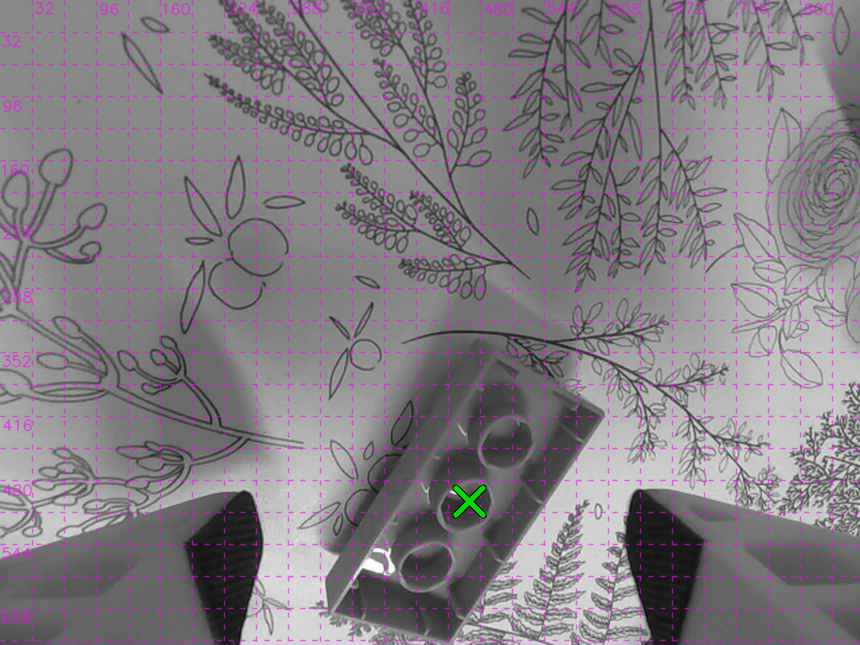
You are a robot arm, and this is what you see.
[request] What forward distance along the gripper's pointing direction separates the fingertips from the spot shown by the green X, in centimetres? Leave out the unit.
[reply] 1.7
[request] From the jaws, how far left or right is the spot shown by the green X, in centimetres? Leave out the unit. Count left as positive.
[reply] -0.6
